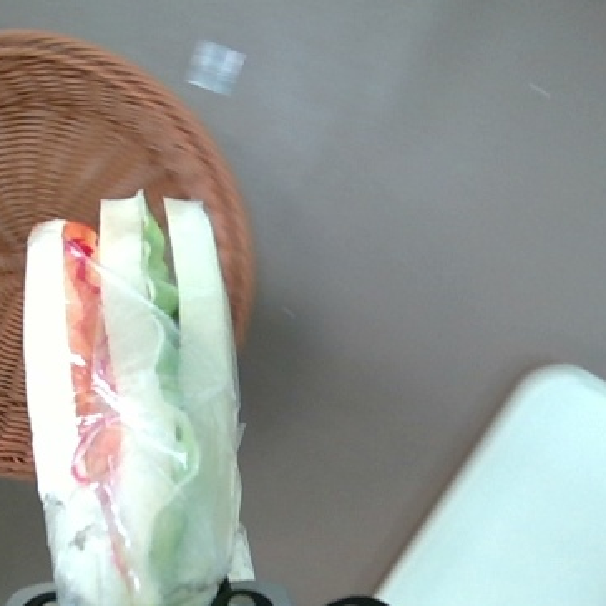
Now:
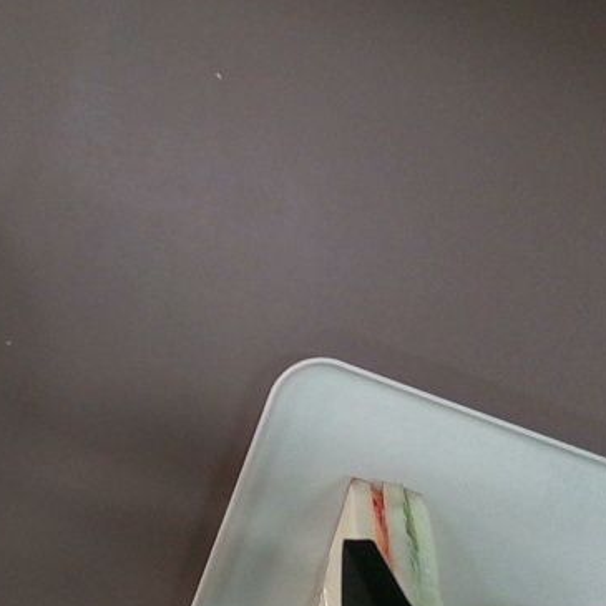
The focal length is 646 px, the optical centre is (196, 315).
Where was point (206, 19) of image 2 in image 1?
[538, 27]
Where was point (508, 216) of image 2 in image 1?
out of view
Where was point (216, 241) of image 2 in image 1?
[497, 247]
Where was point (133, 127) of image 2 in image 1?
[443, 126]
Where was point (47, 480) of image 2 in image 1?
[302, 430]
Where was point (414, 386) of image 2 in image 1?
out of view
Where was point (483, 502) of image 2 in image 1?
out of view
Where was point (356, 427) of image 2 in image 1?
[582, 424]
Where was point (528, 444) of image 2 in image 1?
out of view
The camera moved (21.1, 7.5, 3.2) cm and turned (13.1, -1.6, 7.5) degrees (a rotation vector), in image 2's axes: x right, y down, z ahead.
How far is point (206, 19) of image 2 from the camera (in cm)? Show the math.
In image 1: (538, 27)
Lens distortion: small
Corrected for the turn = (538, 27) rotated by (-13.1, 1.6, -7.5) degrees = (505, 148)
Parallax in x = 505 − 206 = 299 px
Pixels from centre = 505 − 196 = 309 px
Depth = (focal length × move right − pixels from centre × move ahead) ÷ parallax = (646 × 21.1 − 309 × 3.2) ÷ 299 = (13630.6 − 988.8) ÷ 299 = 12641.8 ÷ 299 = 42.3 cm
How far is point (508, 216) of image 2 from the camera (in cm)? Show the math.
In image 1: out of view, so can't triangulate
Depth by eye ≈ 40.2 cm
